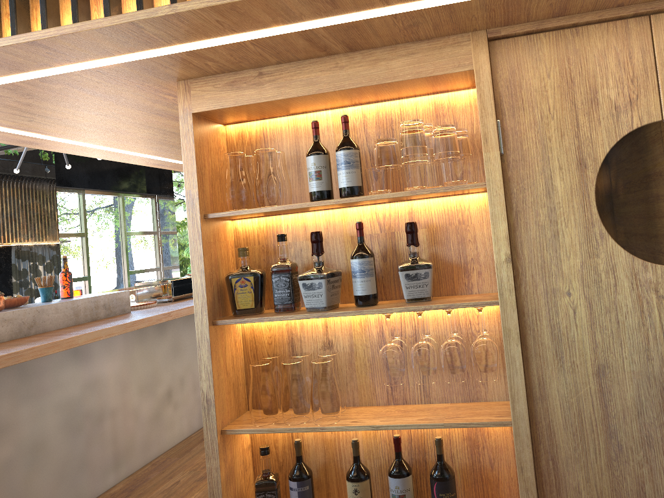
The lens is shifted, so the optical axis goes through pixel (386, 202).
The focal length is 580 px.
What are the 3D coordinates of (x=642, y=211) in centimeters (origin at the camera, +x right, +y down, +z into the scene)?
(79, 2, 177)

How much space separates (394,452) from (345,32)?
148 cm

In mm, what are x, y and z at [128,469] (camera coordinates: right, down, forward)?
(-1688, 1747, 3769)

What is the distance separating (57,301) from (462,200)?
2759mm

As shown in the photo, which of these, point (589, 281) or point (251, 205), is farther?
point (251, 205)

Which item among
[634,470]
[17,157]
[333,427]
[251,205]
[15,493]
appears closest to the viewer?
[634,470]

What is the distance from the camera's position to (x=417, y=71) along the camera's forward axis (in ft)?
6.21

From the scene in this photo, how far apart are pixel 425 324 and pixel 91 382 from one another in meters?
2.54

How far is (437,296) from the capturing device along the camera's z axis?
2.09 m

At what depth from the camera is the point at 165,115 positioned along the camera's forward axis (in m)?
2.55

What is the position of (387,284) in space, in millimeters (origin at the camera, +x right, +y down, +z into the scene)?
(2, 304, 2130)

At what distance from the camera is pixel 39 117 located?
2374 mm

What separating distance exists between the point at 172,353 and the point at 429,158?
325 cm

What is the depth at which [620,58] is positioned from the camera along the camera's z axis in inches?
70.3

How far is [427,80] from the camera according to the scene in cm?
194

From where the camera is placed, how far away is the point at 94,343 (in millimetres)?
3590

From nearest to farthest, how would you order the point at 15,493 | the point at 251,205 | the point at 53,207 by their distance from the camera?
the point at 251,205 < the point at 15,493 < the point at 53,207

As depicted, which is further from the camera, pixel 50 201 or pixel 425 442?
pixel 50 201

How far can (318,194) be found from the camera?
2.02 m

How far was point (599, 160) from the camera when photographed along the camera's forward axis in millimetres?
1787

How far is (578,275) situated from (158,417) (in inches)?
137

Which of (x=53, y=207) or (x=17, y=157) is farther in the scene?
(x=53, y=207)

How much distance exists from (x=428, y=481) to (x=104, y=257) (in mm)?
9079
